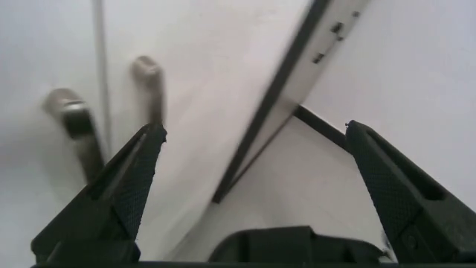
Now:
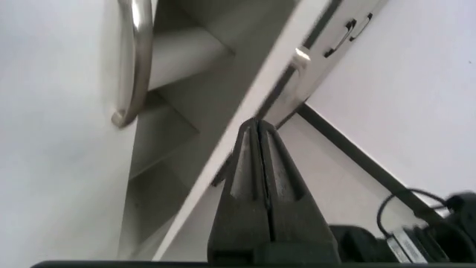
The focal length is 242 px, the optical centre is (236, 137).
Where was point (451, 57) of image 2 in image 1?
[445, 46]
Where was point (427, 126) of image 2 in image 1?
[427, 117]
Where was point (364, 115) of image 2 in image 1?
[362, 111]
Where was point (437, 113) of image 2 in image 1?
[436, 103]
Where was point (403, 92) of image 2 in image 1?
[399, 85]
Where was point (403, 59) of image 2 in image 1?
[396, 52]
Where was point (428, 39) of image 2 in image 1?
[420, 29]
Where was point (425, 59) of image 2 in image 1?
[419, 50]
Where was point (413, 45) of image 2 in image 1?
[405, 37]
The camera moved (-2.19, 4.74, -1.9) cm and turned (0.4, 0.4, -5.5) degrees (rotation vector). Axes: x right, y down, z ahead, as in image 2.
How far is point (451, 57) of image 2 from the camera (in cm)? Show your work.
In image 1: (445, 46)
Lens distortion: small
With the camera's turn undone = (445, 46) rotated by (-0.4, -0.4, 5.5) degrees = (449, 69)
Parallax in y = 69 − 57 = 12 px
Pixels from centre = 69 − 137 = -68 px
Depth = (focal length × move down − pixels from centre × move ahead) / parallax = (242 × 4.74 − (-68) × (-1.9)) / 12 = (1147.08 − 129.2) / 12 = 1017.88 / 12 = 84.8 cm
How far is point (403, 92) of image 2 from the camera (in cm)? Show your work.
In image 1: (399, 85)
Lens distortion: small
With the camera's turn undone = (399, 85) rotated by (-0.4, -0.4, 5.5) degrees = (400, 103)
Parallax in y = 103 − 92 = 11 px
Pixels from centre = 103 − 137 = -34 px
Depth = (focal length × move down − pixels from centre × move ahead) / parallax = (242 × 4.74 − (-34) × (-1.9)) / 11 = (1147.08 − 64.6) / 11 = 1082.48 / 11 = 98.4 cm
